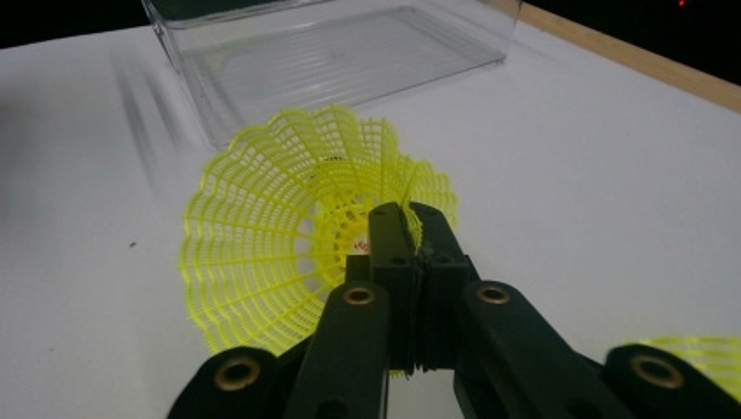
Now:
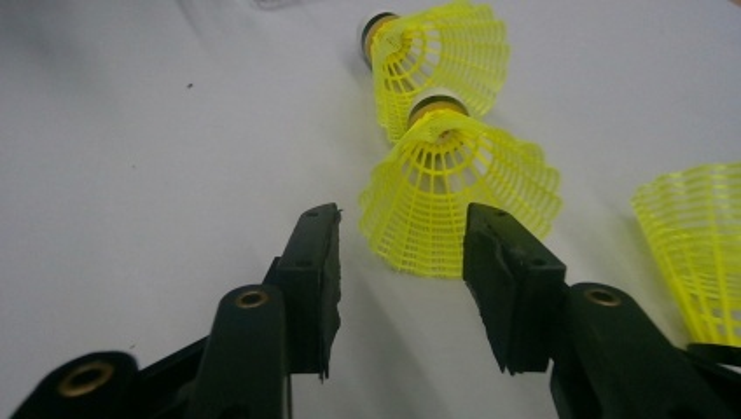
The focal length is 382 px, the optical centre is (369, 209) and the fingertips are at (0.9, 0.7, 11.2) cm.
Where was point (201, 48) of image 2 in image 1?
[153, 203]
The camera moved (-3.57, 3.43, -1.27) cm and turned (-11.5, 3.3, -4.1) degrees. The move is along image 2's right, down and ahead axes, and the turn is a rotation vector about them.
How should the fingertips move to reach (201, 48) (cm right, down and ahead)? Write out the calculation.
In image 1: (153, 203)
Lens distortion: small
Corrected for the turn = (153, 203) rotated by (11.5, -3.3, 4.1) degrees = (120, 106)
Parallax in x = 120 - 201 = -81 px
Pixels from centre = 120 - 369 = -249 px
Depth = (focal length * move right - pixels from centre * move ahead) / parallax = (382 * (-3.57) - (-249) * (-1.27)) / (-81) = (-1363.74 - 316.23) / (-81) = -1679.97 / (-81) = 20.7 cm
Right of the camera = (x - centre x) * depth / focal length = (201 - 369) * 20.7 / 382 = -9.1 cm
Down from the camera = (y - centre y) * depth / focal length = (48 - 209) * 20.7 / 382 = -8.7 cm
From the fingertips = (right, down, depth) - fingertips = (-9.1, -8.7, 20.7) - (0.9, 0.7, 11.2) = (-10.0, -9.4, 9.5) cm
Between the fingers? no
